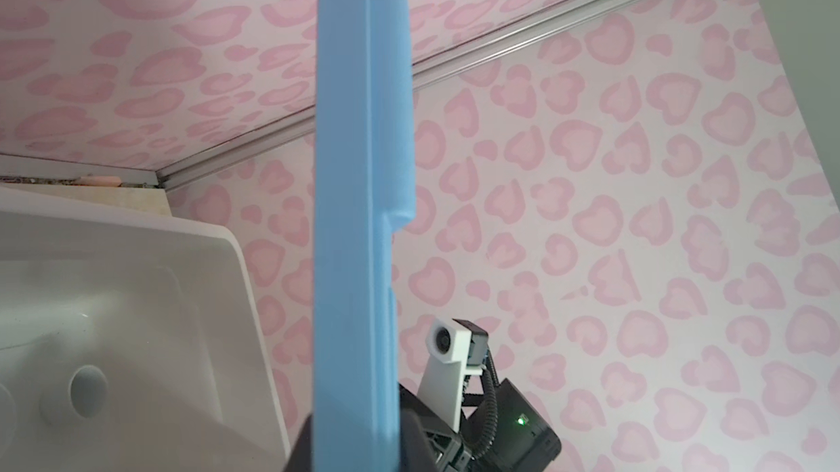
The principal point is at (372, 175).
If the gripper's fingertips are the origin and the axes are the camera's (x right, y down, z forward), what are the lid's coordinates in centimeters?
(0.1, -4.8, -1.6)
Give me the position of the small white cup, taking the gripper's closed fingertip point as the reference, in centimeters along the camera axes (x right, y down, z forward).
(-24.3, 12.3, 30.4)
